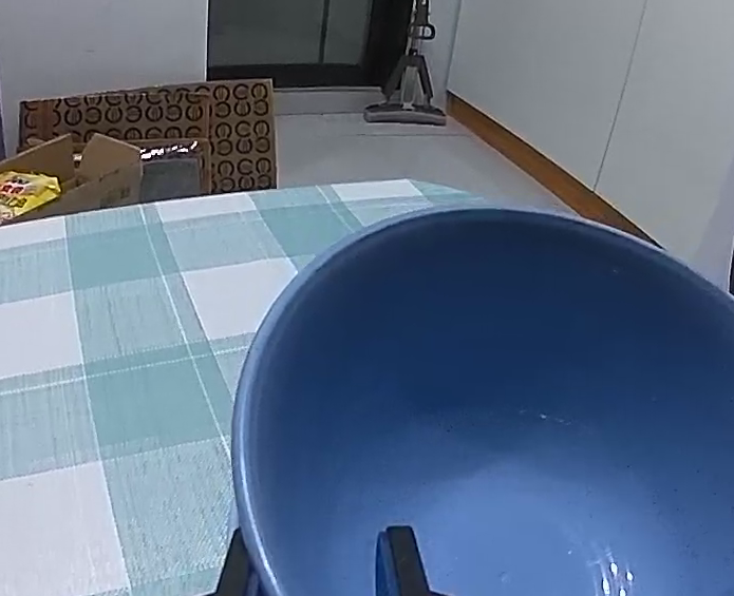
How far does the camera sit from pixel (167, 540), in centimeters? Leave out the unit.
25.4
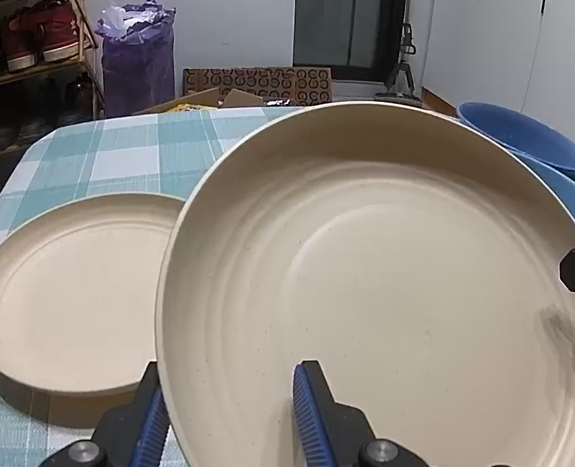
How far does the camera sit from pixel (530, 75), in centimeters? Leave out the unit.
136.2
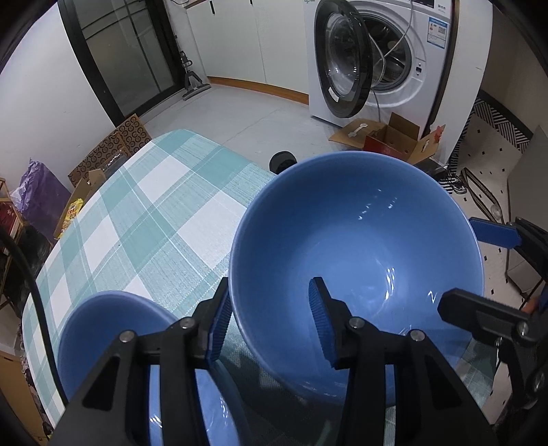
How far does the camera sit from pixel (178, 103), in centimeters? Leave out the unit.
145.2
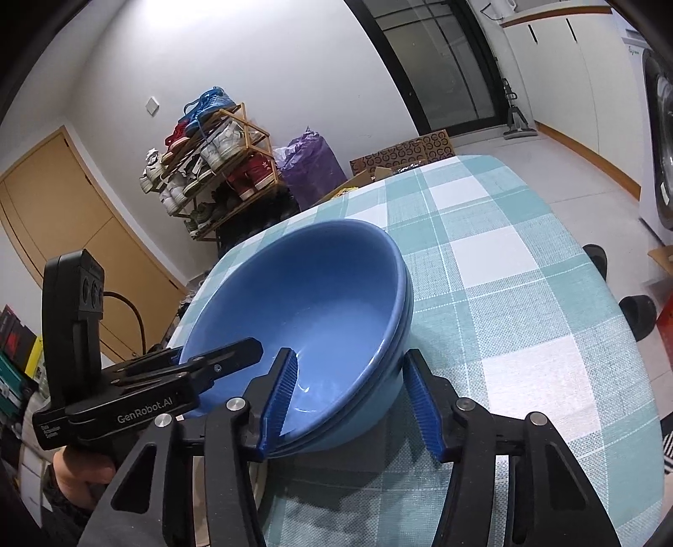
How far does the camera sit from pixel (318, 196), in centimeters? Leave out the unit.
98.7
